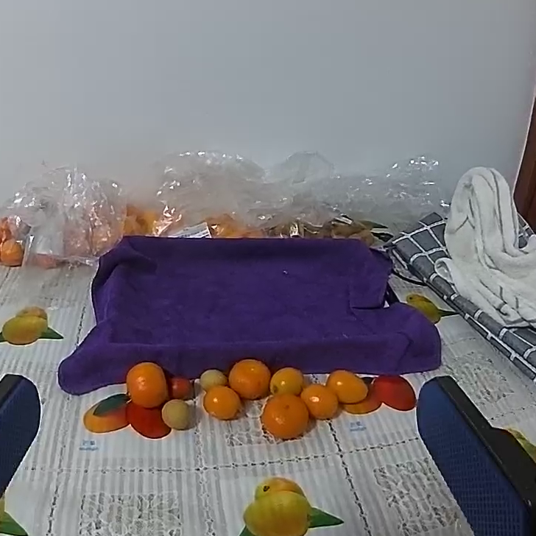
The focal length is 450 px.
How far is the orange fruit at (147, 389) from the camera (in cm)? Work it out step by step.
Actual span ≈ 4.2 cm
Edges: (143, 362), (150, 408)
Span in pixels = √((150 − 143)² + (408 − 362)²) = 47 px
Distance from the camera = focal length × actual span / span in pixels = 450 × 4.2 / 47 = 40.2 cm
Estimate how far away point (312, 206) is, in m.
0.640
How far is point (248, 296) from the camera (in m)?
0.552
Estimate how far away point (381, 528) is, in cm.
29.4
